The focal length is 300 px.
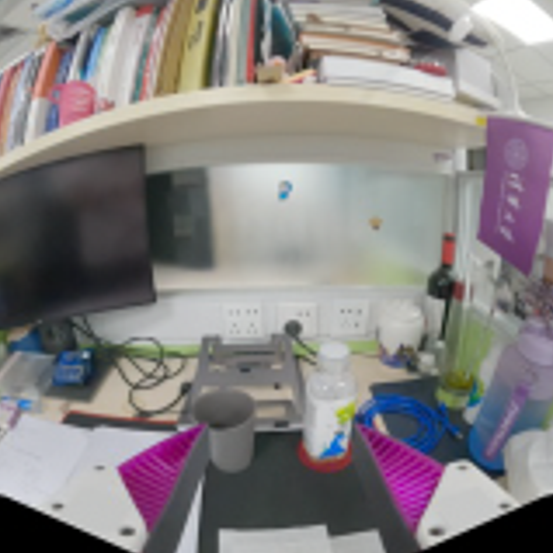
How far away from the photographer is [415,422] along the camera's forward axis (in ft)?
1.424

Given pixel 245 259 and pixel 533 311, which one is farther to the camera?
pixel 245 259

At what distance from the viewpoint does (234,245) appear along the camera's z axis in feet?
2.080

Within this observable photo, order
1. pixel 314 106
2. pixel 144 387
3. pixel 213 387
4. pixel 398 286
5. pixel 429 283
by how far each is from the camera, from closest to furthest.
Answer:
pixel 314 106, pixel 213 387, pixel 144 387, pixel 429 283, pixel 398 286

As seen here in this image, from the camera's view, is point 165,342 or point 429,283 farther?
point 165,342

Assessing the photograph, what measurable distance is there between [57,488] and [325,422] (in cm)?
41.8

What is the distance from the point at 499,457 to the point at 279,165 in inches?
25.17

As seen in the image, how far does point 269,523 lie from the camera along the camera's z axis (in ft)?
0.910

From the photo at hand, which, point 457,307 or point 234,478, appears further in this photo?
point 457,307

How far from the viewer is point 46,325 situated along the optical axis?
0.575 m

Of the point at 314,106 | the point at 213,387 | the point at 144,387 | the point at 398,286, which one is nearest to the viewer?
the point at 314,106

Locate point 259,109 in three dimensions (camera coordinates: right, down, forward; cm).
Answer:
(-2.2, -22.0, 35.5)

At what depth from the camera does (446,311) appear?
0.568 metres

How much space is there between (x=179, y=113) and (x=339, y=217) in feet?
1.285

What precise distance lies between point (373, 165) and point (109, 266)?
1.845 ft

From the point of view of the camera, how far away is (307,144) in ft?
1.830

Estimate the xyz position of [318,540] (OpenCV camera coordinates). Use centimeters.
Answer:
(4.9, 30.3, 24.8)

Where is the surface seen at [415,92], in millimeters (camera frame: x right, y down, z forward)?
(176, -243, 304)

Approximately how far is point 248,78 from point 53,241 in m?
0.460

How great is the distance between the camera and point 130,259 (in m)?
0.544

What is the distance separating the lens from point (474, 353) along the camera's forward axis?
432 mm

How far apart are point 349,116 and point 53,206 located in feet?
1.765

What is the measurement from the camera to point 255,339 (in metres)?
0.656
